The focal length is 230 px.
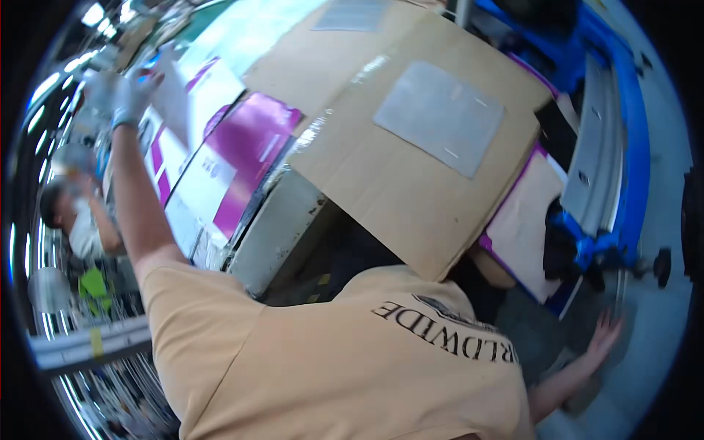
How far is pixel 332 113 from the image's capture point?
414 millimetres

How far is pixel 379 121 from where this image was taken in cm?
39.4

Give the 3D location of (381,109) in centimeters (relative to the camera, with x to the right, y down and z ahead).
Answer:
(5.1, -22.1, 39.3)

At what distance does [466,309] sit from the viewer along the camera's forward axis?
31.1 cm

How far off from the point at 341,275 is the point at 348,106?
447 mm

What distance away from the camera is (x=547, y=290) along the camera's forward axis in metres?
0.325

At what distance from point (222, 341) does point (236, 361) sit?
23 millimetres

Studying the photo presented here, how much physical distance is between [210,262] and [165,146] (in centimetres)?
49.6

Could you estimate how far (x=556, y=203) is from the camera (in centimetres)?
17.5

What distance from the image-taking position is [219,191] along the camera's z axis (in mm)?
491

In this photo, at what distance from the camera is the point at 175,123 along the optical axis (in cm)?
56.2

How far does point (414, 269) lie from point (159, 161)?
35.42 inches

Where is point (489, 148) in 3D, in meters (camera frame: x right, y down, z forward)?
(0.251, -0.141, 0.354)

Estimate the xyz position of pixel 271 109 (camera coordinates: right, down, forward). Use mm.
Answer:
(-197, -272, 461)

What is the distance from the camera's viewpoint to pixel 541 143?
0.331 m

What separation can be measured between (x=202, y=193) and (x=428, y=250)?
570mm

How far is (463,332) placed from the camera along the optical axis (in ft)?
0.572
